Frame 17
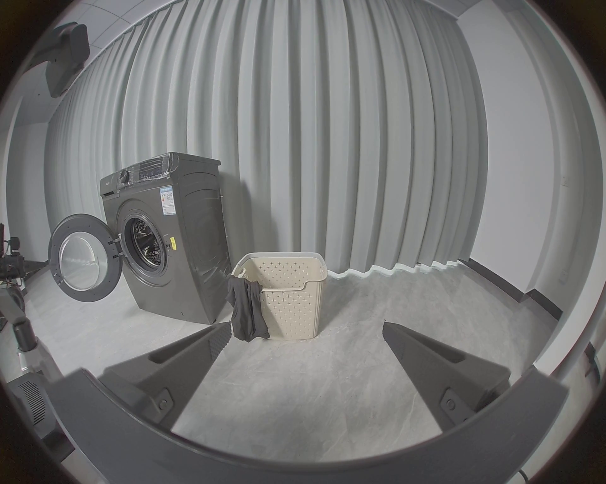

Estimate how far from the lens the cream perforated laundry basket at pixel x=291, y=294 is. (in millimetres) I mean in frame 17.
615 mm
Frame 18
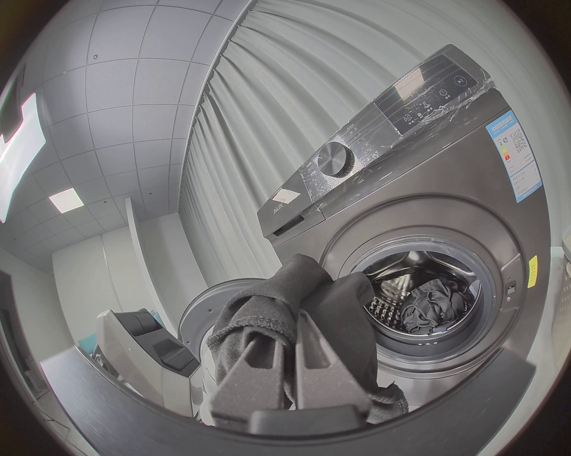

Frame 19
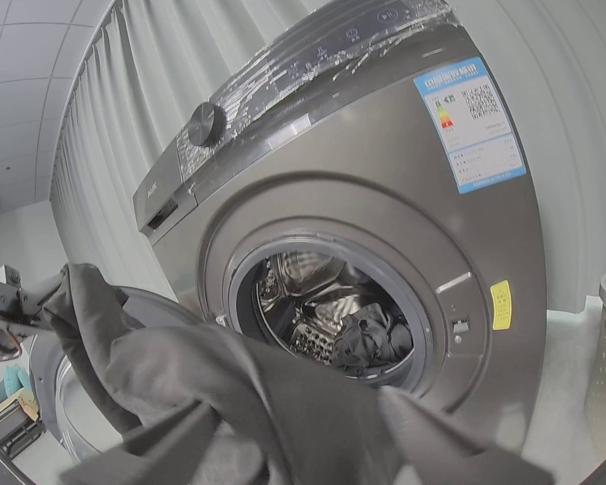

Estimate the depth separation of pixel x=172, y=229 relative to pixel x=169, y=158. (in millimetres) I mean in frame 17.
97 mm
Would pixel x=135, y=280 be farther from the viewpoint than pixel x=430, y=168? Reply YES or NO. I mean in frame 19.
YES
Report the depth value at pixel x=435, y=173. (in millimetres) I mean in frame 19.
188 mm
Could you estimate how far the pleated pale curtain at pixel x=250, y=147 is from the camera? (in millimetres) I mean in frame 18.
1170 mm
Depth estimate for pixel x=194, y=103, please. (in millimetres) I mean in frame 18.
1571 mm
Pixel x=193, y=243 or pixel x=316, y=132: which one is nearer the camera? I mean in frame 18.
Pixel x=316, y=132
